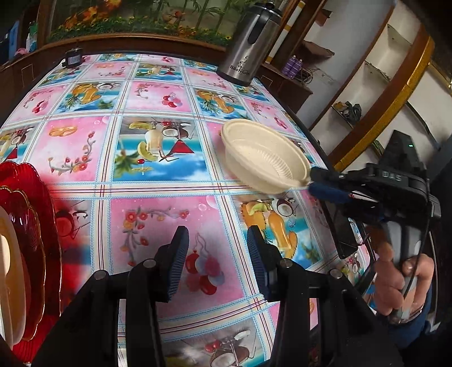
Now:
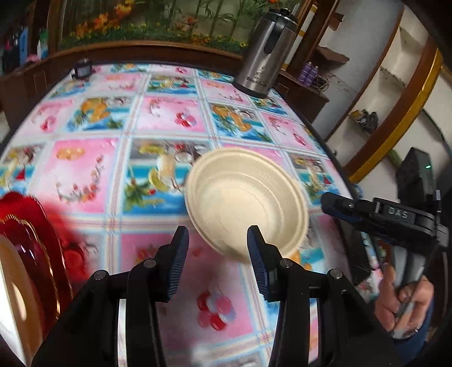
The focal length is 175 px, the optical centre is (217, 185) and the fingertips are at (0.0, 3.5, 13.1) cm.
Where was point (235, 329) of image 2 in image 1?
[225, 294]
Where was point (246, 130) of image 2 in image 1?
[229, 112]
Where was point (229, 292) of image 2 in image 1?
[216, 253]
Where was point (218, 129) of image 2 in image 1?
[203, 110]
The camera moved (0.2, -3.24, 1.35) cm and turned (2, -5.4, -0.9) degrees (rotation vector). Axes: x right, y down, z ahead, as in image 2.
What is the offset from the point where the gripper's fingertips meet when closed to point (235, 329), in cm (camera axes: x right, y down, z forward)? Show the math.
Same point in image 1: (225, 294)
Lens distortion: too large to triangulate
Estimated depth ≈ 13.1 cm
Right of the camera ≈ 1.8 cm
Down from the camera ≈ 14.7 cm
From the fingertips = (right, down, depth) - fingertips = (1.8, 14.7, 13.1) - (0.0, 3.5, 13.1) = (1.8, 11.2, 0.0) cm
Would closing now pinch that exact spot? no
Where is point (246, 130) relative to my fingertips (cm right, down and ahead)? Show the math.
Same point in image 1: (229, 112)
Lens distortion: too large to triangulate
Estimated depth ≈ 34.2 cm
Right of the camera ≈ 5.9 cm
Down from the camera ≈ -11.1 cm
From the fingertips = (right, down, depth) - fingertips = (5.9, -11.1, 34.2) - (0.0, 3.5, 13.1) = (5.9, -14.6, 21.1) cm
Would closing now pinch that exact spot? no
